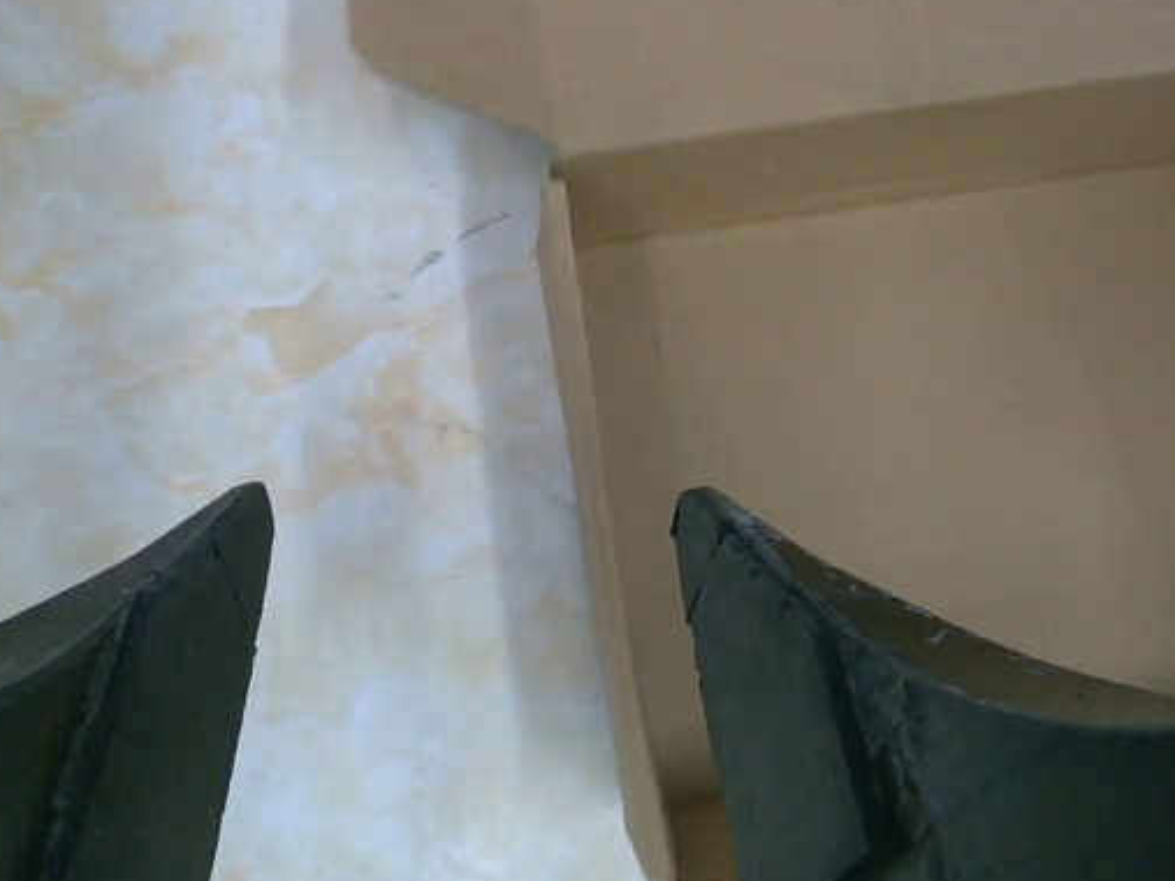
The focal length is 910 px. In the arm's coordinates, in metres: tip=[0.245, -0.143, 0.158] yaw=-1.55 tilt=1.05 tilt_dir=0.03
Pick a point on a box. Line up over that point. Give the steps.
Box: pixel (937, 42)
Where the gripper would land: (499, 538)
Gap right in the picture: about 0.123 m
Gap up in the picture: about 0.132 m
Picture right, in the arm's axes = (cos(yaw), sin(yaw)) = (cos(-1.55), sin(-1.55)) = (0.021, -1.000)
Picture up, in the arm's axes = (-sin(yaw), cos(yaw)) = (1.000, 0.021)
Move = gap right * picture right + gap up * picture up = 0.123 * (0.021, -1.000) + 0.132 * (1.000, 0.021) = (0.135, -0.120) m
New position = tip + move = (0.245, -0.143) + (0.135, -0.120) = (0.380, -0.263) m
Distance to move = sqrt(0.135^2 + (-0.120)^2) = 0.181 m
Lined up to begin with (within 0.02 m)? 0.181 >= 0.02, so no
